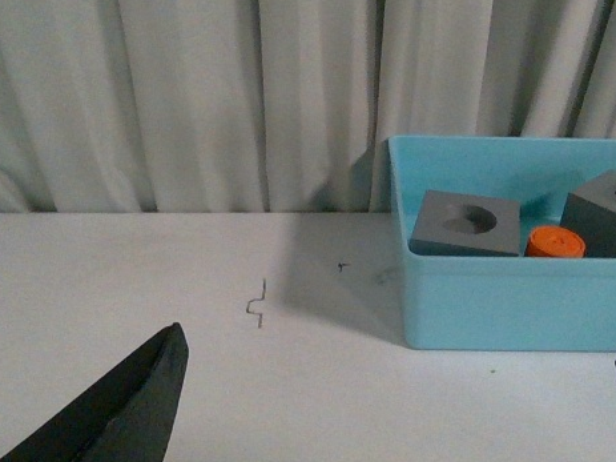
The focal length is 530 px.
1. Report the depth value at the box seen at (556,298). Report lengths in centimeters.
40.6
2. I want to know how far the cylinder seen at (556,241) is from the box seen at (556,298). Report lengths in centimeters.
7.4
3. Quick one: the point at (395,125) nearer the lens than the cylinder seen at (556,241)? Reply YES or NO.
NO
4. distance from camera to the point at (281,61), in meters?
0.530
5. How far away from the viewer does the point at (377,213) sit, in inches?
25.2
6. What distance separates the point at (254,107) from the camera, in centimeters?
57.4
